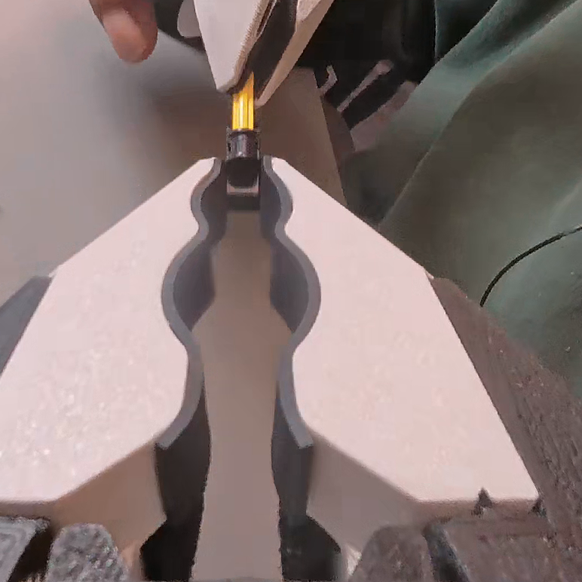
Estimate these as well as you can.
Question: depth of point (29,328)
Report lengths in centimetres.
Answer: Looks like 8.4 centimetres.

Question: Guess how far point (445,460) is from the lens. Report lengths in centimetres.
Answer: The camera is 7.3 centimetres from point (445,460).

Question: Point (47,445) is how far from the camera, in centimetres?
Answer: 7.0 centimetres or so.

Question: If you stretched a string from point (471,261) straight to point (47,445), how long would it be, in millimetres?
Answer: About 226 millimetres, straight-line.

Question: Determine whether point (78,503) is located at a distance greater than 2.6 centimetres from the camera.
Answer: Yes.

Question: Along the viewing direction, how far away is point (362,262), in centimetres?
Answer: Estimated at 10.1 centimetres.

